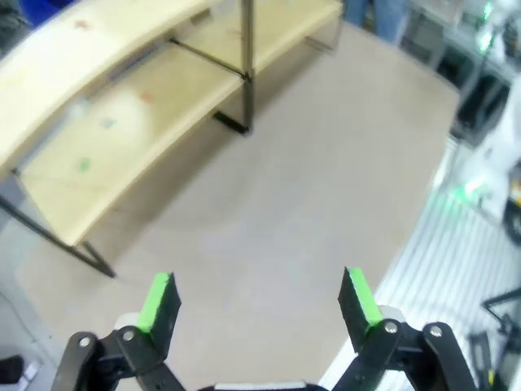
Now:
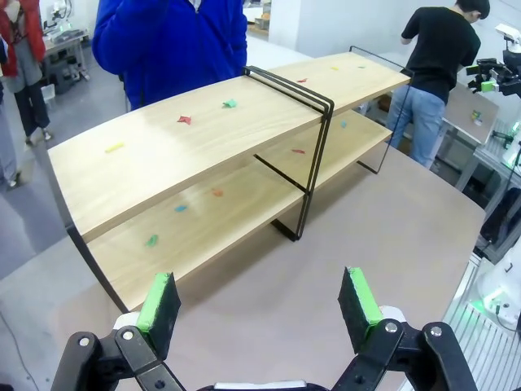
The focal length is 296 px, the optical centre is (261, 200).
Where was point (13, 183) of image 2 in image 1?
out of view
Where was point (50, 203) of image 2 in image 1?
hidden
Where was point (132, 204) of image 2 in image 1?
[22, 135]
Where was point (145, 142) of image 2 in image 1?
[40, 62]
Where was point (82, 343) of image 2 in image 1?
on the gripper
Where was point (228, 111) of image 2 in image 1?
[131, 3]
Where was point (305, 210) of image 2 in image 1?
[250, 98]
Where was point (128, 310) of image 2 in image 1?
[65, 248]
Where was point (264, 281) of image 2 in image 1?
[215, 183]
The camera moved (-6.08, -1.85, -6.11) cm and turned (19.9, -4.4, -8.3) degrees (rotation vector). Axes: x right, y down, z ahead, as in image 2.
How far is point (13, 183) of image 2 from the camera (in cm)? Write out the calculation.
Same point in image 1: out of view, so can't triangulate
Depth by eye ≈ 184.5 cm
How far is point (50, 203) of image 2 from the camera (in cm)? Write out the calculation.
Same point in image 1: hidden, so can't triangulate
Depth by eye ≈ 178.0 cm
